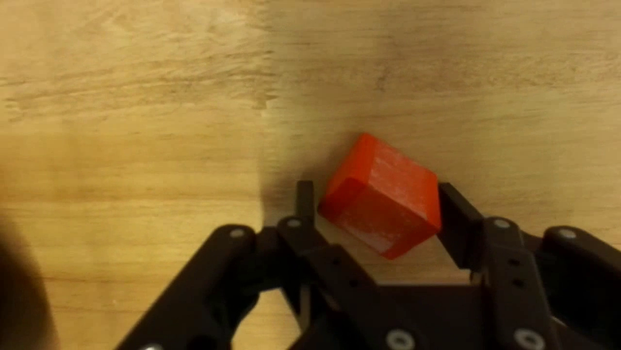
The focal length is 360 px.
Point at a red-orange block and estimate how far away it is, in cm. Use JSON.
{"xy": [388, 194], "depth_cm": 13.6}
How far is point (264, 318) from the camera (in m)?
0.20
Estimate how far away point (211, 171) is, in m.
0.17
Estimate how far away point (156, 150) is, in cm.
17.4
